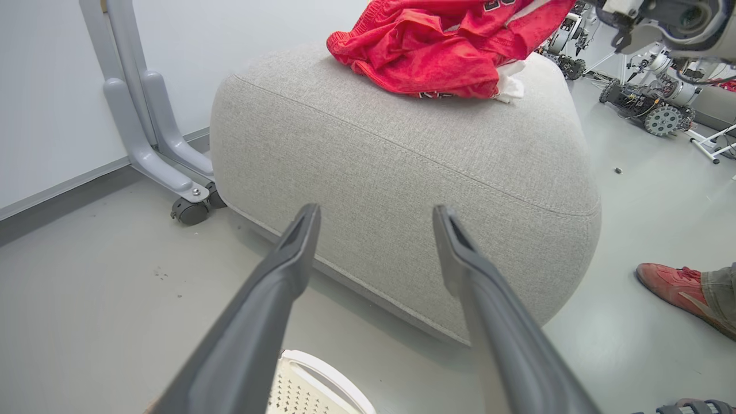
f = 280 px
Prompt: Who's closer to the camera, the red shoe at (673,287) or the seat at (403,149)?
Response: Comparing how far the red shoe at (673,287) and the seat at (403,149) are from the camera, the nearer is the seat.

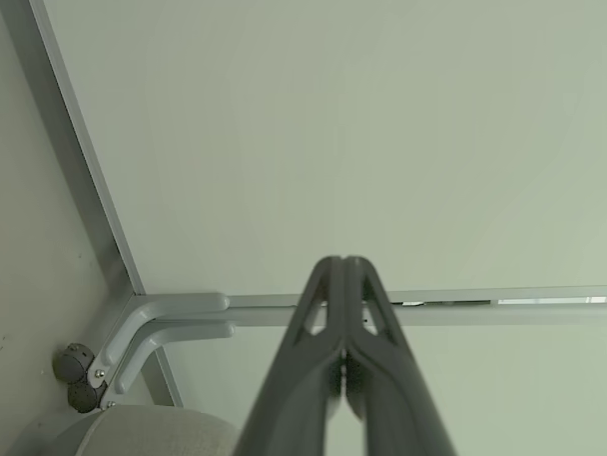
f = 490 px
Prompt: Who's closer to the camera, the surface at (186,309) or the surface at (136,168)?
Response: Comparing how far the surface at (186,309) and the surface at (136,168) are from the camera, the nearer is the surface at (136,168).

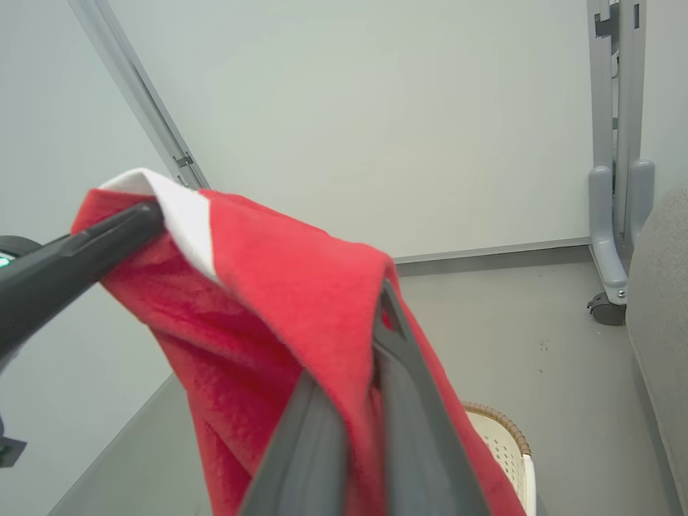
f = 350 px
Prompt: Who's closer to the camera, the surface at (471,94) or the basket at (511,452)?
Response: Comparing how far the surface at (471,94) and the basket at (511,452) are from the camera, the nearer is the basket at (511,452).

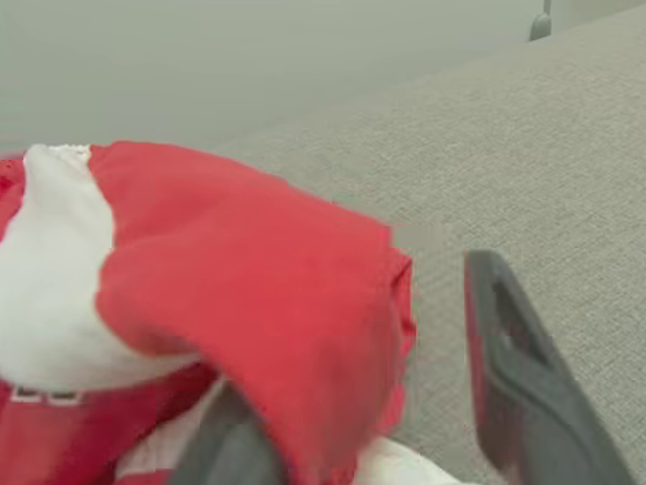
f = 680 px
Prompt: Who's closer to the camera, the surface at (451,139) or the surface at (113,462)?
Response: Comparing how far the surface at (451,139) and the surface at (113,462) are from the camera, the nearer is the surface at (113,462).

